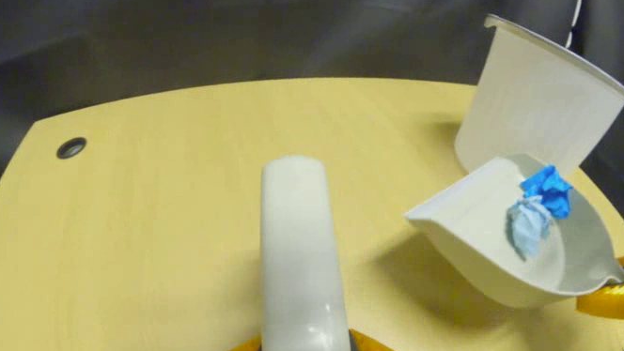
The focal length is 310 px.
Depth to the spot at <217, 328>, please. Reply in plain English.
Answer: Around 216 mm.
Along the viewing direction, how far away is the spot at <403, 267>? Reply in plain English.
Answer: 284 mm or so.
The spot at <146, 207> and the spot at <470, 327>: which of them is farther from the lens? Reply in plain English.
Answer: That would be the spot at <146, 207>.
